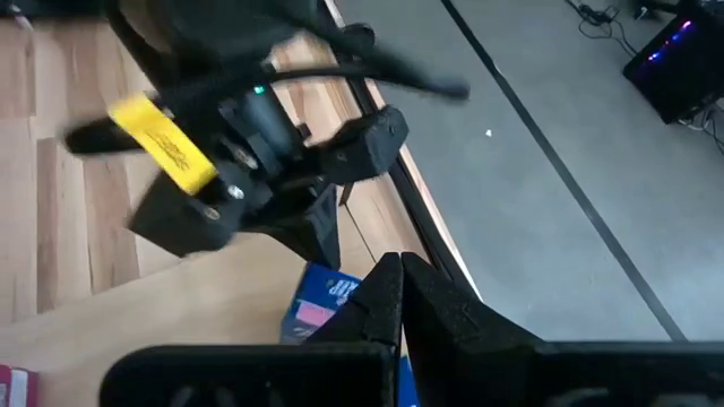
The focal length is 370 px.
Distance from camera: which is greater, point (342, 320) or point (531, 105)? point (531, 105)
Please report the distance between the lens and point (27, 339). Answer in m. Roughly is fine. Just the number. 0.3
How far into the scene is point (648, 109), counting from the camera, in m? Roughly is fine. Just the number. 2.4
Please estimate how far point (646, 161) lies from point (416, 53). Answer in m. Roughly is fine. Just the number. 1.5
camera to point (646, 161) distance pls
Answer in m. Roughly is fine. Just the number. 2.1
From this vantage point, how far off is point (416, 53), in m? Roughly is fine. Just the number. 2.1
Taking depth into account, what's the distance between point (342, 320) and point (27, 339), in m? Roughly is fine. Just the number. 0.4
Give an estimate of the distance between point (648, 109) and point (531, 105). Answer in m. Roughly is fine. Just the number. 0.9
